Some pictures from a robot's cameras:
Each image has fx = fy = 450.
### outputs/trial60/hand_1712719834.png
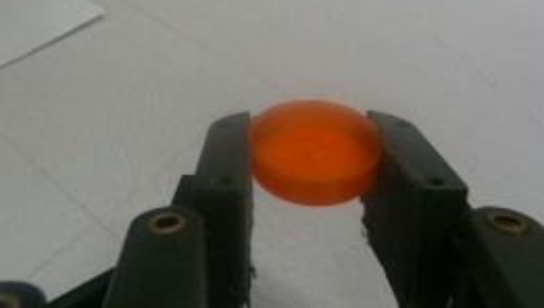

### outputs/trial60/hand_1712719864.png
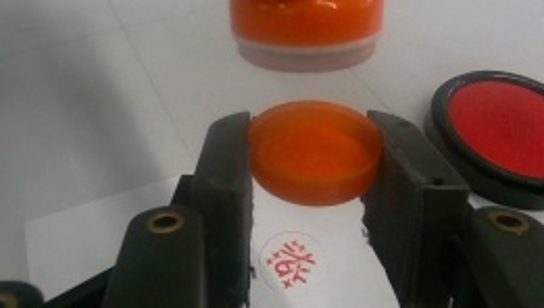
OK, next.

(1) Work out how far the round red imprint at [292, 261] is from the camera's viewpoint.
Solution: 157 millimetres
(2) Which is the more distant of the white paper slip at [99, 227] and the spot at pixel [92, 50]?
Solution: the spot at pixel [92, 50]
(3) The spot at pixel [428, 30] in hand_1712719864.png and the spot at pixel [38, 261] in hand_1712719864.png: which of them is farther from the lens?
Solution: the spot at pixel [428, 30] in hand_1712719864.png
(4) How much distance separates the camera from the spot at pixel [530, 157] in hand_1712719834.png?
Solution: 185 millimetres
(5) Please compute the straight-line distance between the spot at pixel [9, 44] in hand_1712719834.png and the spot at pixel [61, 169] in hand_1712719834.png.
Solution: 81 millimetres
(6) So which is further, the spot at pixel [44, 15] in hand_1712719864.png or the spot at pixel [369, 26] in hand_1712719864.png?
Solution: the spot at pixel [44, 15] in hand_1712719864.png
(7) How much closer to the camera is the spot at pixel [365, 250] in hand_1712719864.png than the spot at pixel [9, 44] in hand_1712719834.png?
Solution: 41 millimetres
